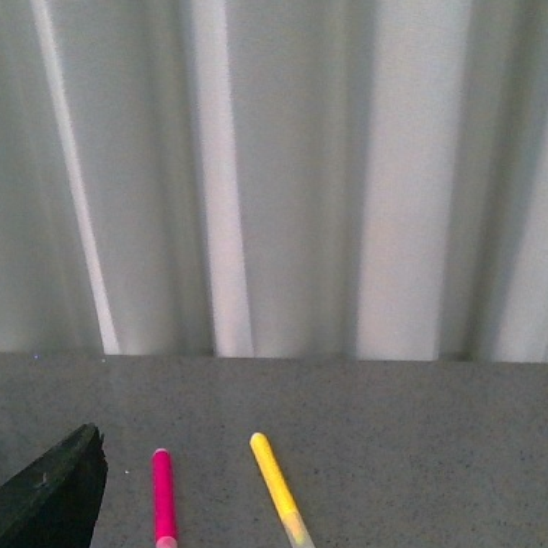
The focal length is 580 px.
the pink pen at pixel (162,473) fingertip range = 41 centimetres
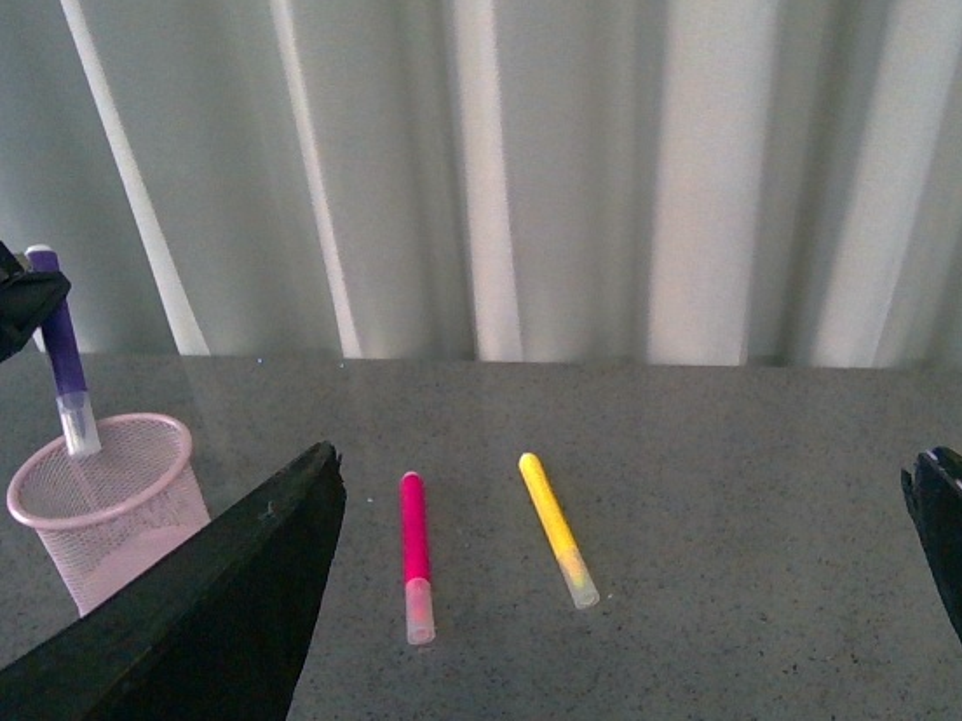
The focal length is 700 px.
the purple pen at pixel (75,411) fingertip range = 40 centimetres
